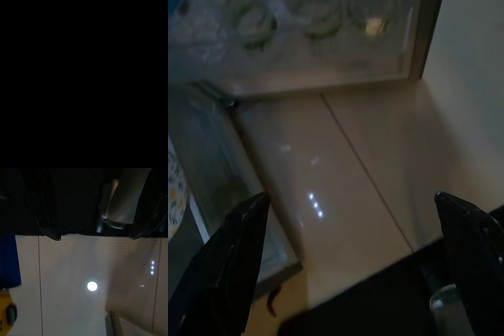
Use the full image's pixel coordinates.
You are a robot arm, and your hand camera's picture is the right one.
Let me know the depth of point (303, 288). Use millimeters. 700 mm
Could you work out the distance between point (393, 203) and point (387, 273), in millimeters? 170 mm
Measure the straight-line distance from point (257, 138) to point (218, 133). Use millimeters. 126 mm
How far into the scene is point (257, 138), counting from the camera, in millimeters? 801 mm
